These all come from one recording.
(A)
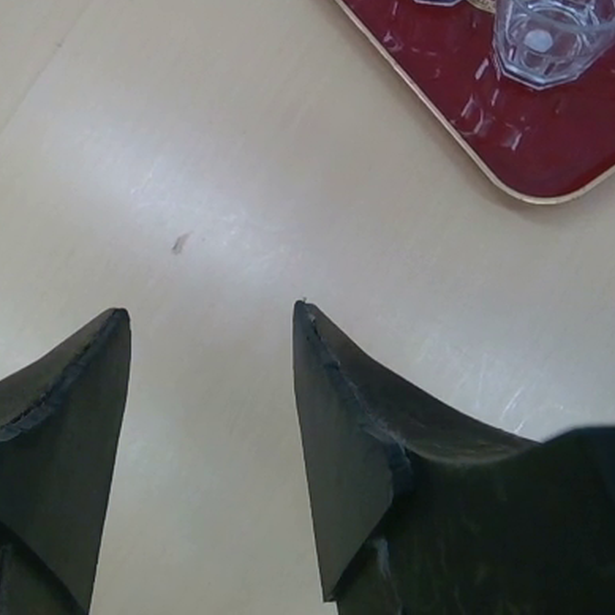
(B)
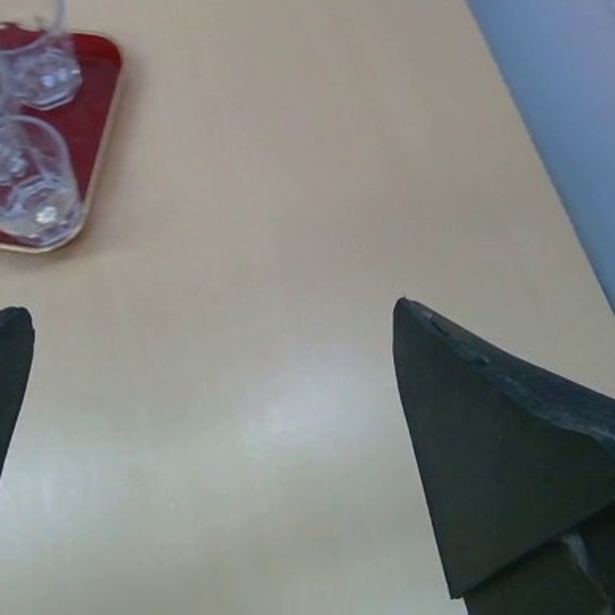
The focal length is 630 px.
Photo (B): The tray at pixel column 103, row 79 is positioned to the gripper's left.
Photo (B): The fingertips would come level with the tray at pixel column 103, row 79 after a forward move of 11.4 in.
